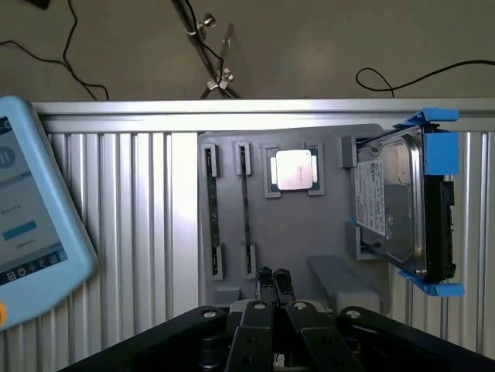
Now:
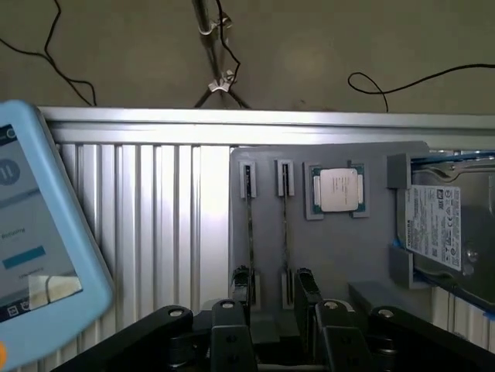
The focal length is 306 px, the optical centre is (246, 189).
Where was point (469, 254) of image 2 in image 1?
[389, 219]
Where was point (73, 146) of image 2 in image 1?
[62, 135]
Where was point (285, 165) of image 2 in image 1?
[242, 147]
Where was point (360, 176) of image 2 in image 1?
[314, 157]
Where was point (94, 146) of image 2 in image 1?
[80, 135]
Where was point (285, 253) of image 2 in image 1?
[247, 228]
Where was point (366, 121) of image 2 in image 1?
[322, 106]
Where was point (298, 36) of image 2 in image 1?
[301, 33]
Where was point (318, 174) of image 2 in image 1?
[274, 156]
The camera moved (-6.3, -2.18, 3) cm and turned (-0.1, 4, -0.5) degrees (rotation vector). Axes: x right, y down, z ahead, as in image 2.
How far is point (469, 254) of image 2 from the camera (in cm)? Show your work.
Same point in image 1: (389, 219)
Lens distortion: small
Corrected for the turn = (389, 219) rotated by (0.1, -4, 0.5) degrees = (363, 219)
Parallax in x = 363 - 469 = -106 px
Pixels from centre = 363 - 246 = 117 px
Depth = (focal length * move right - pixels from centre * move ahead) / parallax = (306 * (-6.3) - 117 * 3) / (-106) = (-1927.8 - 351) / (-106) = -2278.8 / (-106) = 21.5 cm
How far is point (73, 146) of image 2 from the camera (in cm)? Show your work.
Same point in image 1: (62, 135)
Lens distortion: small
Corrected for the turn = (62, 135) rotated by (0.1, -4, 0.5) degrees = (32, 130)
Parallax in x = 32 - 73 = -41 px
Pixels from centre = 32 - 246 = -214 px
Depth = (focal length * move right - pixels from centre * move ahead) / parallax = (306 * (-6.3) - (-214) * 3) / (-41) = (-1927.8 - (-642)) / (-41) = -1285.8 / (-41) = 31.4 cm
